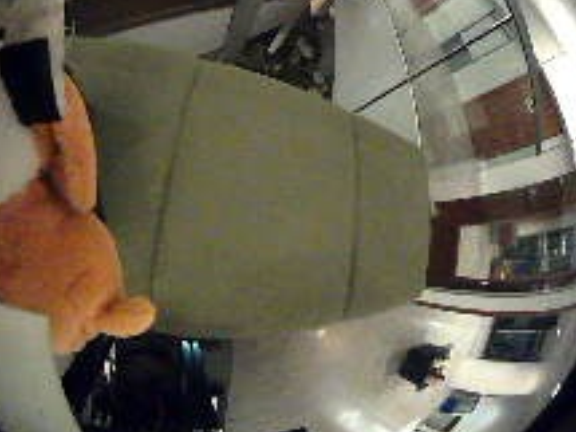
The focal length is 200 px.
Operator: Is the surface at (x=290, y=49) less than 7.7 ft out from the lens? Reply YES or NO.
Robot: NO
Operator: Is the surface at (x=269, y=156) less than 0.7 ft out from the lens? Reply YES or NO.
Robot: NO
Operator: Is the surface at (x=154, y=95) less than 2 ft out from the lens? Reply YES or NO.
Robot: YES
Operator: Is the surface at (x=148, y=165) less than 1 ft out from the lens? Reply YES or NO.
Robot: NO
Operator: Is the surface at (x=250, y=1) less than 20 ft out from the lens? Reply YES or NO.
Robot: YES
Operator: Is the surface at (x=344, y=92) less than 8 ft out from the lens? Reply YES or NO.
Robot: NO
